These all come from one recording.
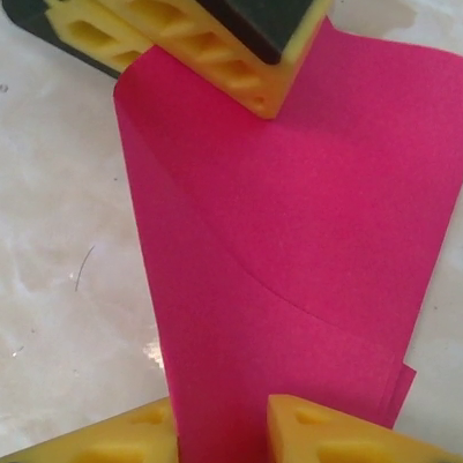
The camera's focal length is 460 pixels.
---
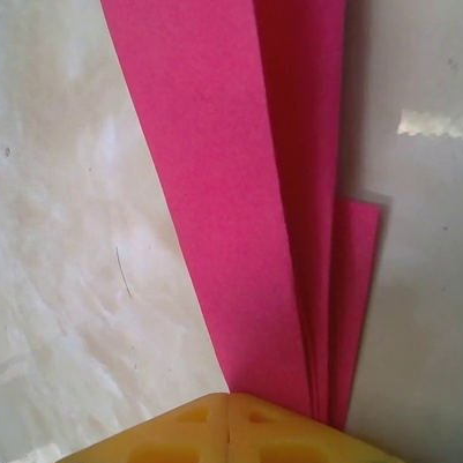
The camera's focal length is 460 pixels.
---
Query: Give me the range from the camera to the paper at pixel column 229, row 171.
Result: 7 centimetres
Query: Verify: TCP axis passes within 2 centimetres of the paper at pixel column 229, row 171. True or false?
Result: false
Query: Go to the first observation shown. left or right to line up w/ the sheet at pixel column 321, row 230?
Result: right
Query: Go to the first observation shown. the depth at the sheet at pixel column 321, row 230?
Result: 12 centimetres
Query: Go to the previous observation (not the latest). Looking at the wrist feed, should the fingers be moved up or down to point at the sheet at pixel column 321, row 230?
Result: up
